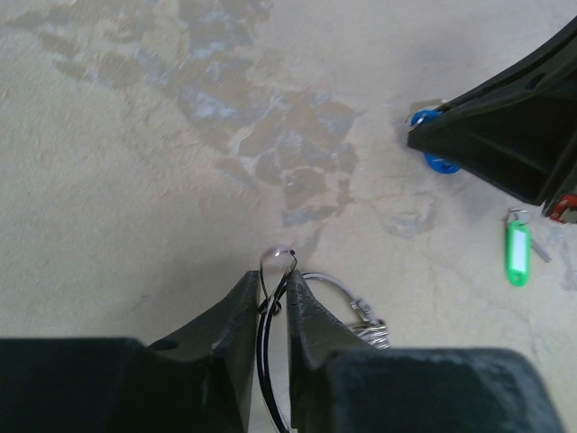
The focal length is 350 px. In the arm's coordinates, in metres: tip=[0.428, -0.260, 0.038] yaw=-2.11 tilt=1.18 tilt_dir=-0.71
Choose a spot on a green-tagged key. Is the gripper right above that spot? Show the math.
Green-tagged key: pixel (517, 232)
Spot straight below the gripper: (257, 284)
Error right in the picture ≈ 0.199 m
Error up in the picture ≈ 0.049 m
Picture right, in the arm's axes = (cos(yaw), sin(yaw)) = (cos(-2.11), sin(-2.11)) = (-0.513, -0.858)
Picture up, in the arm's axes = (-sin(yaw), cos(yaw)) = (0.858, -0.513)
Move = error right * picture right + error up * picture up = 0.199 * (-0.513, -0.858) + 0.049 * (0.858, -0.513) = (-0.060, -0.196) m
New position = tip + move = (0.428, -0.260) + (-0.060, -0.196) = (0.368, -0.456) m
Length of the move = sqrt((-0.060)^2 + (-0.196)^2) = 0.205 m
Lined up (within 0.02 m)? 0.205 >= 0.02, so no
